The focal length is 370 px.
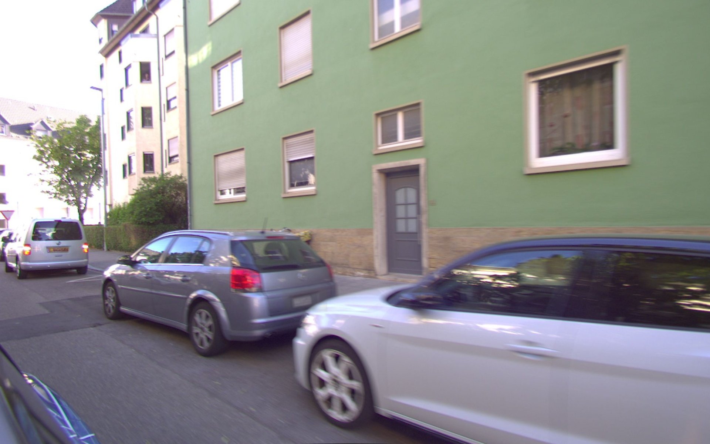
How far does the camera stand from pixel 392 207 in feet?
26.6

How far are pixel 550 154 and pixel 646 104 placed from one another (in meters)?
1.38

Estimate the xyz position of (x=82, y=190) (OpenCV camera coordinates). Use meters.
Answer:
(-22.63, -2.51, 31.26)

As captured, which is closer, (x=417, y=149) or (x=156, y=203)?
(x=417, y=149)

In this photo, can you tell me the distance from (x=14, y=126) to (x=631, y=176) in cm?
5752

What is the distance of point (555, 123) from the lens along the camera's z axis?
607 cm

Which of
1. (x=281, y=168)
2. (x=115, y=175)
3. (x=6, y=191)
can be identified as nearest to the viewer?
(x=281, y=168)

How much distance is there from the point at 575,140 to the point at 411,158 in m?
2.81

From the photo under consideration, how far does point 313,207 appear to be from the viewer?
938 cm

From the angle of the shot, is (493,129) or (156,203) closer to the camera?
(493,129)

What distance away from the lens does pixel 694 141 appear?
4707mm

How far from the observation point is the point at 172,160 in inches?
773

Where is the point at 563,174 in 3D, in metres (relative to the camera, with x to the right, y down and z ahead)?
(3.30, -0.69, 5.69)

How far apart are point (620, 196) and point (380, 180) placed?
428cm

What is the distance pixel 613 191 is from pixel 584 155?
27.0 inches

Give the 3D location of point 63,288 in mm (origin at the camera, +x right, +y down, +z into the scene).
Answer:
(-7015, 1622, 9042)

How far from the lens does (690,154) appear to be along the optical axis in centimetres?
475

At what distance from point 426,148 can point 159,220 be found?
13.4 m

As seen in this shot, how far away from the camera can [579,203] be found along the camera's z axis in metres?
5.57

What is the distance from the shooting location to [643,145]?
16.7 ft

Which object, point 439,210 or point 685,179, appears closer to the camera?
point 685,179

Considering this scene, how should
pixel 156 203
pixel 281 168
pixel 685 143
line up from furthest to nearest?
pixel 156 203 > pixel 281 168 > pixel 685 143

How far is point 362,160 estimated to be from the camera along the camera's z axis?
8.27 metres
